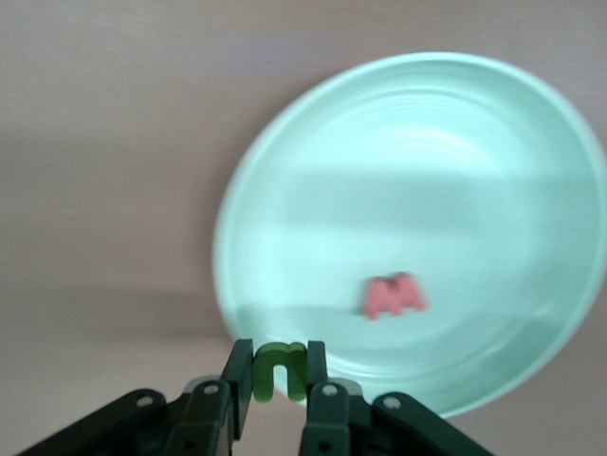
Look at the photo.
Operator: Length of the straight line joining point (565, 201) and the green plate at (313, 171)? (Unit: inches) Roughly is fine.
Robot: Approximately 5 inches
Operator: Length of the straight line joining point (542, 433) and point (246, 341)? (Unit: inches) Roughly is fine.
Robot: Approximately 10 inches
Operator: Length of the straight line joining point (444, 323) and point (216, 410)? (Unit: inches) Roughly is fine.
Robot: Approximately 6 inches
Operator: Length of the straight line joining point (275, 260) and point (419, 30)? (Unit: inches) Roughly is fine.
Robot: Approximately 5 inches
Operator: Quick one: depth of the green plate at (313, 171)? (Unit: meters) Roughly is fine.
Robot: Approximately 0.19 meters
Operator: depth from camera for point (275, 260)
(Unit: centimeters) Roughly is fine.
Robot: Approximately 20 centimeters
